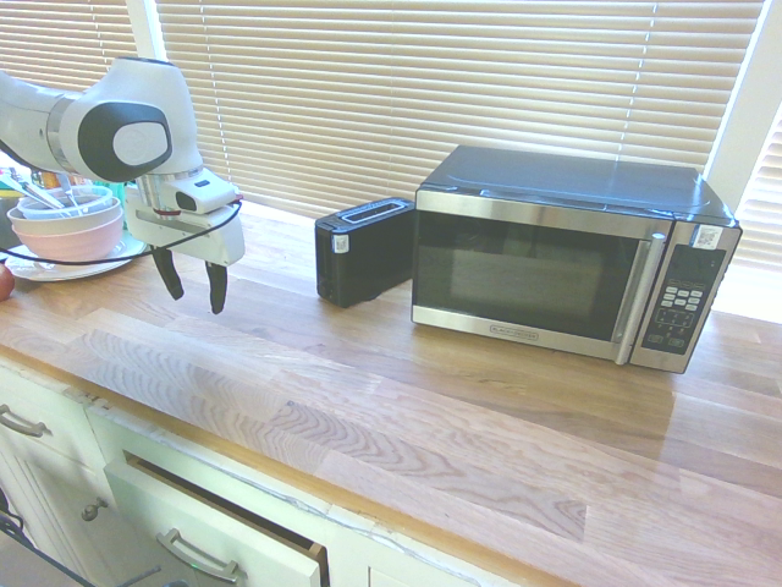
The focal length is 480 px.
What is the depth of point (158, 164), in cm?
56.3
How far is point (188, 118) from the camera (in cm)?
60.1
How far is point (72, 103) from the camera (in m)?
0.504
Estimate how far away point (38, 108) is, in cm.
51.5
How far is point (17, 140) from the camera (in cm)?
52.8
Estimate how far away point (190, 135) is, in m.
0.609
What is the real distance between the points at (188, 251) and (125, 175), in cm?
16.1
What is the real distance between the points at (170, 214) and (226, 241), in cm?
8.7
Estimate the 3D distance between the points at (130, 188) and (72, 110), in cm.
20.8
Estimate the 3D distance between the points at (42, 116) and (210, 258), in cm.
24.0
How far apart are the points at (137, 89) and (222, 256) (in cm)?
21.6
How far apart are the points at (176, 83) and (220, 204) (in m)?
0.148
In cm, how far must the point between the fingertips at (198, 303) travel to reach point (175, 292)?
4.3
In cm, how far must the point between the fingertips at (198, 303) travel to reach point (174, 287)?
4.6
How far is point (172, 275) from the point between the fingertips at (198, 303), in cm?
5.8
